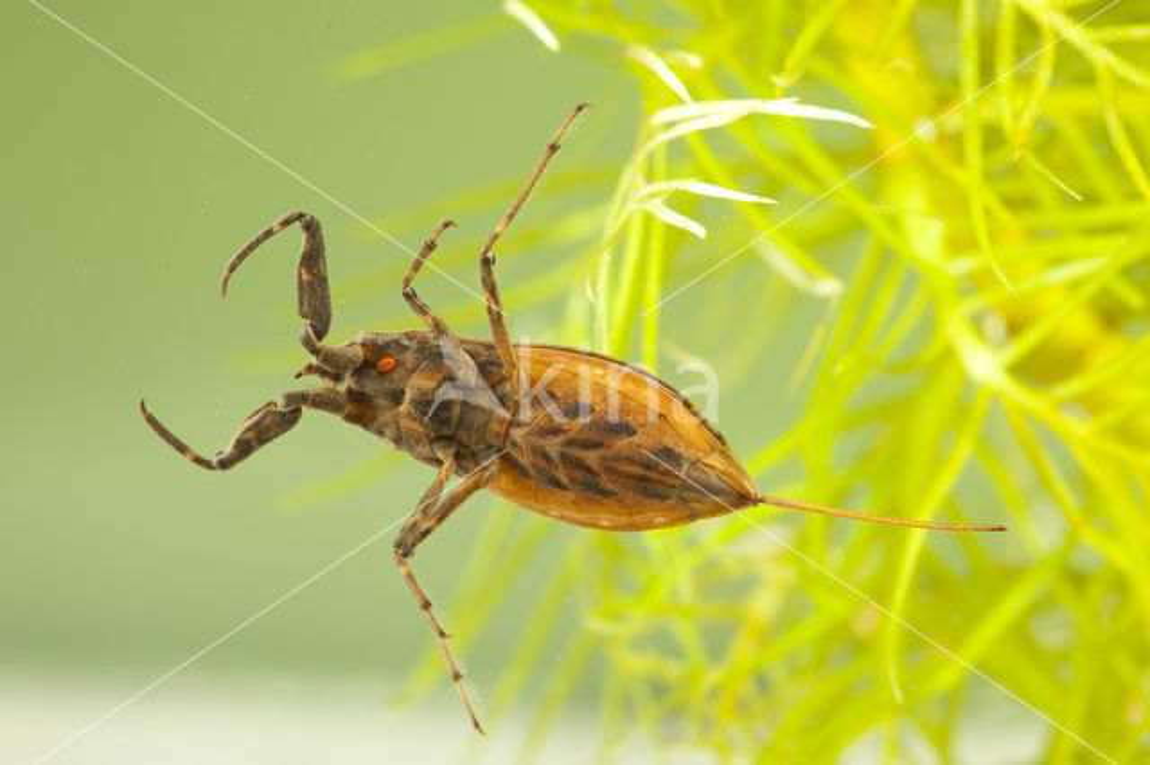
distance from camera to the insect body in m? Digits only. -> 0.070
